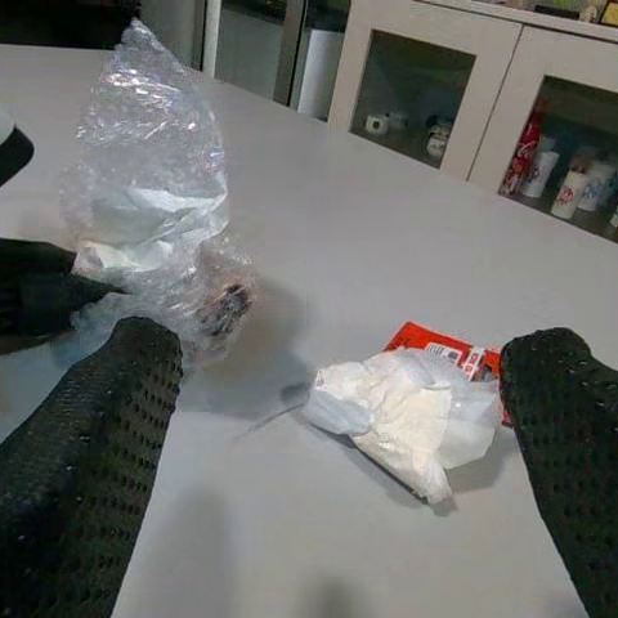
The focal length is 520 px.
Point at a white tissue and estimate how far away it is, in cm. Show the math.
Location: (404, 404)
Opposite edges: (345, 363), (479, 456)
Span in the image = sqrt((479 - 345)**2 + (456 - 363)**2) = 163 px
True span ~ 6.3 cm
Distance from the camera = focal length * true span / span in the image = 520 * 6.3 / 163 = 20.1 cm
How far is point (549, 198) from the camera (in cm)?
94.7
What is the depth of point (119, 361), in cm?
7.9
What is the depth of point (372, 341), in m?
0.278
